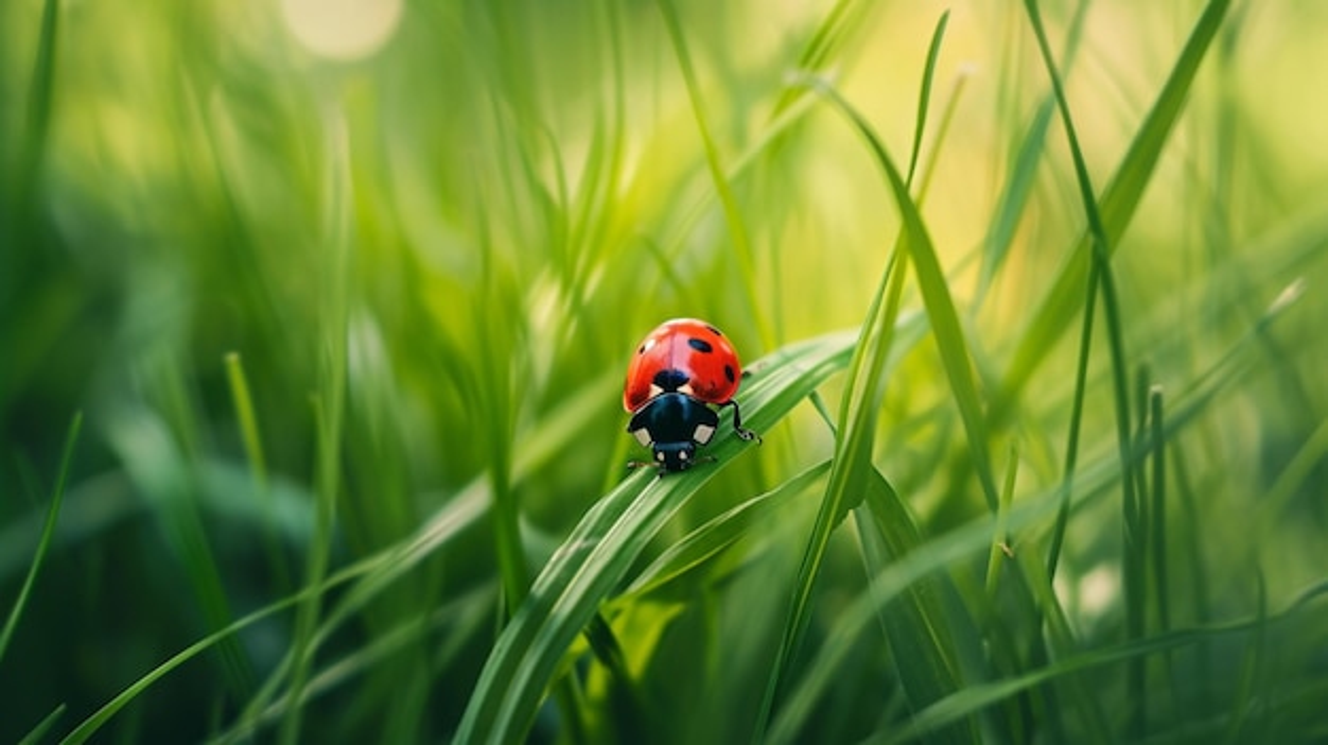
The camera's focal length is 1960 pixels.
From the viewpoint of this photo, the curved grass blade at (930,296) is 8.0 cm away.
The curved grass blade at (930,296) lies at a distance from the ladybug at (682,391) of about 1.7 cm.
Along the camera's viewing axis, the ladybug at (682,391) is 9.3 cm out.
From the point at (1097,567) to the point at (147,599) it is 4.9 cm.
Measured from the camera, the point at (448,472) is 10.8 cm away.
